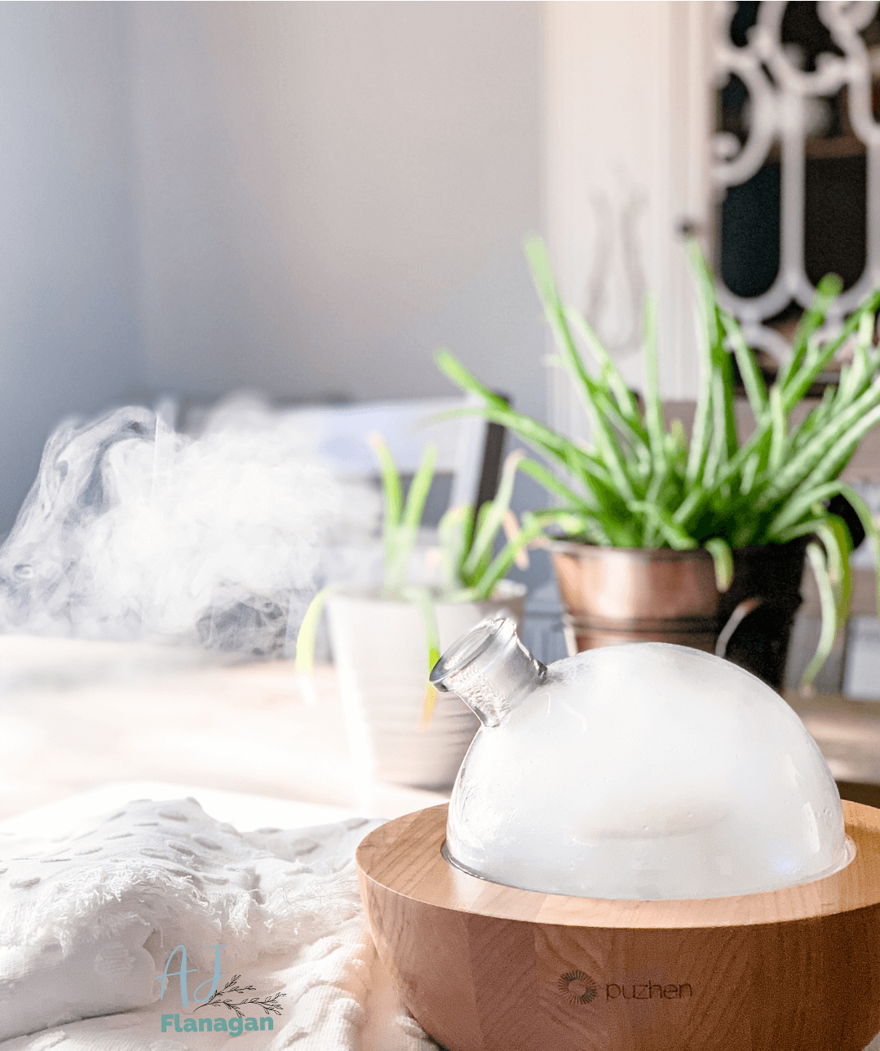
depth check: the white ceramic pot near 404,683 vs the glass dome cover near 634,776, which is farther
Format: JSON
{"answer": "white ceramic pot"}

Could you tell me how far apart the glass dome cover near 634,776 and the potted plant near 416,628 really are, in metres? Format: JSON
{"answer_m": 0.280}

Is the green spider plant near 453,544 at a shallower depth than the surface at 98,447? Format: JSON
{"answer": false}

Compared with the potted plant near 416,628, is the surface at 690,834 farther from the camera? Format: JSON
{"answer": false}

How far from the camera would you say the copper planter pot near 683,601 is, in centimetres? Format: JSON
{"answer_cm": 78.2}

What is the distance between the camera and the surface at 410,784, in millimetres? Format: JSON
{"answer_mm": 782}

